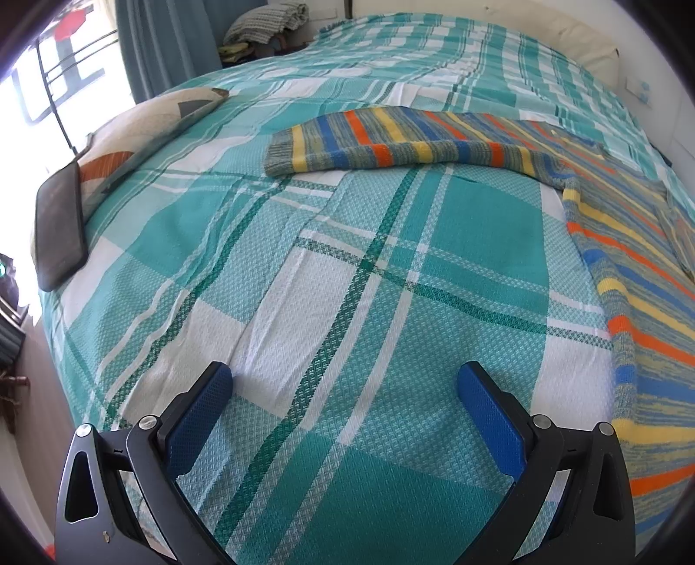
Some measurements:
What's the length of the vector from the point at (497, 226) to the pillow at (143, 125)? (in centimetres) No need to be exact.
41 cm.
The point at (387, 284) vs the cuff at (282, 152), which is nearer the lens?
The point at (387, 284).
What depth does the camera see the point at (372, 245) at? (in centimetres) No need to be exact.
13 cm.
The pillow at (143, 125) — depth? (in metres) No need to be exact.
0.23 m.
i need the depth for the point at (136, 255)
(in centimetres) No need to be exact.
14 cm.
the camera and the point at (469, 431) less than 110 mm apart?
Yes.
